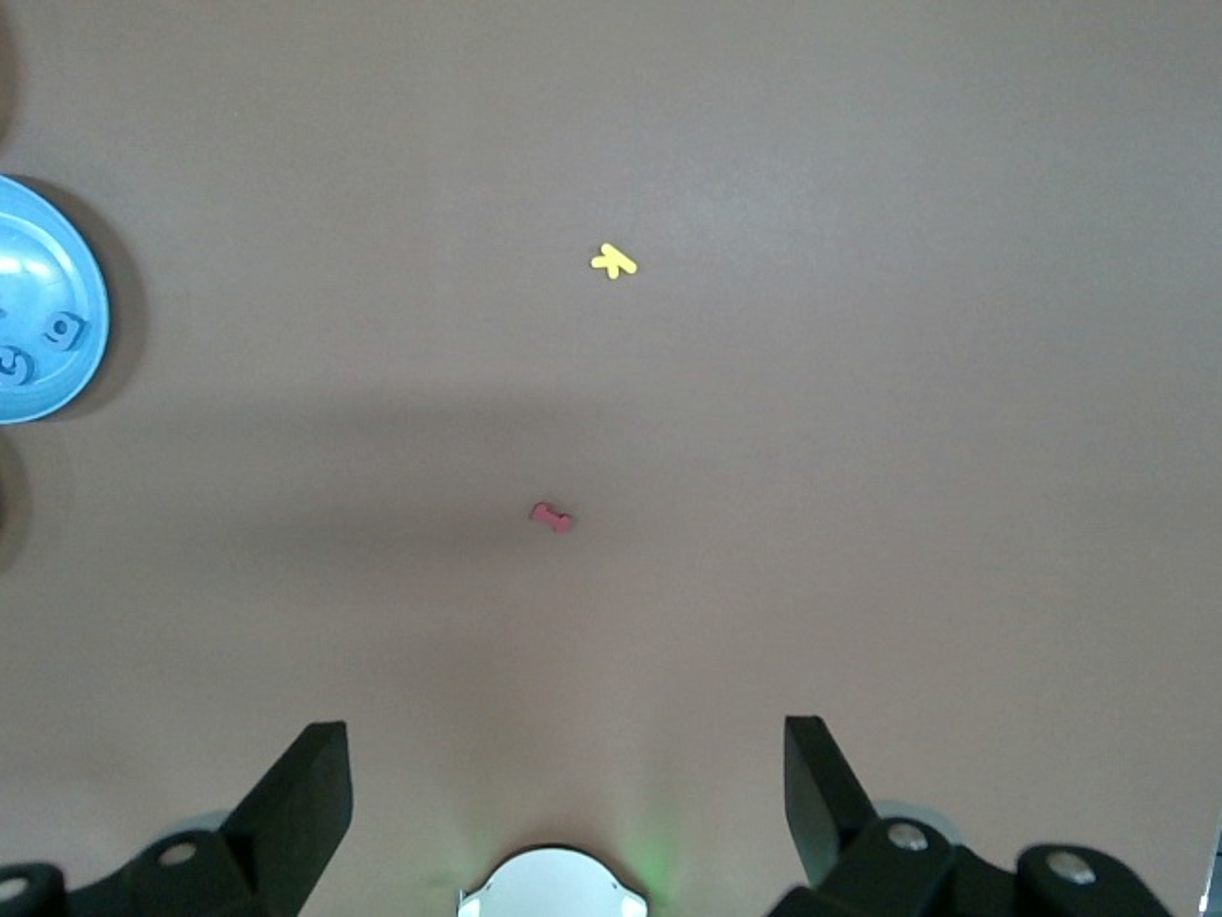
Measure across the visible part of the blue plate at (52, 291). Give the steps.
Physical size: about 15.8 cm
Edges: (54, 209), (54, 409)
Size in pixels = 409 - 209 = 200 px
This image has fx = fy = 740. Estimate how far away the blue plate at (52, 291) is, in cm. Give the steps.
Depth = focal length * physical size / size in pixels = 740 * 15.8 / 200 = 58.5 cm
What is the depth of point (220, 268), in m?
0.60
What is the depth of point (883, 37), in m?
0.56
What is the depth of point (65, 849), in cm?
72.5
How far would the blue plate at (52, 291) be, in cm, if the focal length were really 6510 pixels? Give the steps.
Depth = focal length * physical size / size in pixels = 6510 * 15.8 / 200 = 514.3 cm
